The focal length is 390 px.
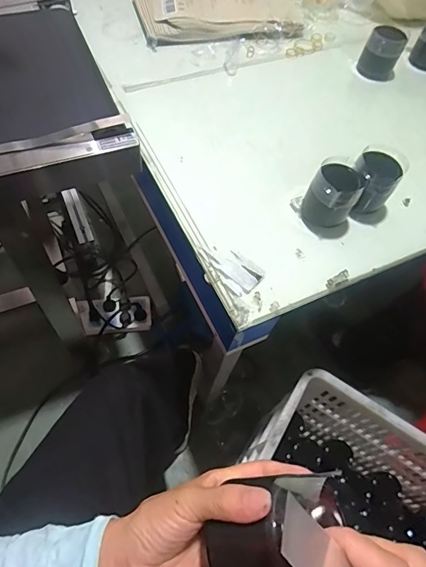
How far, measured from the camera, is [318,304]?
111.8cm

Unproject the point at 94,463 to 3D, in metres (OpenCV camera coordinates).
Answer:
(-0.156, 0.237, 0.510)

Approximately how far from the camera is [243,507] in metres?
0.222

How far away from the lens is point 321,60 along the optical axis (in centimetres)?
78.1

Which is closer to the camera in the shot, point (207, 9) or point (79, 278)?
point (207, 9)

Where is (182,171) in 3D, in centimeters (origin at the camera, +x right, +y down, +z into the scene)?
(-4.9, -17.4, 61.0)

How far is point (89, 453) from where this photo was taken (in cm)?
51.1

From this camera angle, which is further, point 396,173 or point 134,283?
point 134,283

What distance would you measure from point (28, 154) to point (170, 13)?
47.6 centimetres

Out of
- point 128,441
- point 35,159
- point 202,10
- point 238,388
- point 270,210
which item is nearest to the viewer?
point 35,159

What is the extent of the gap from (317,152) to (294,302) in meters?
0.270

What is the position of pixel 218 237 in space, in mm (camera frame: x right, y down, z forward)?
(6, -64, 553)

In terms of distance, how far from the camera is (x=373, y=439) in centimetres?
79.6

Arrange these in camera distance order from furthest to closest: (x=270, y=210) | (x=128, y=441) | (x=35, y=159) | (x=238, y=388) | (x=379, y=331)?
(x=238, y=388) > (x=379, y=331) > (x=270, y=210) > (x=128, y=441) > (x=35, y=159)

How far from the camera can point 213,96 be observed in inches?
27.19

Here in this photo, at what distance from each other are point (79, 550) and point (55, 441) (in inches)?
11.00

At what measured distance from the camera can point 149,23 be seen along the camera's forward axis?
2.436 ft

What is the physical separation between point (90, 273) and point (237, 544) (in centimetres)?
99.5

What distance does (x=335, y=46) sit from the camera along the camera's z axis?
80.7 centimetres

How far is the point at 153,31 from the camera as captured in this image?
73.7 cm

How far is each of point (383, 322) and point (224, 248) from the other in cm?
56.3

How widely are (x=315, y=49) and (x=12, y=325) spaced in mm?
956

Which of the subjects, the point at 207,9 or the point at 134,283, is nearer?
the point at 207,9
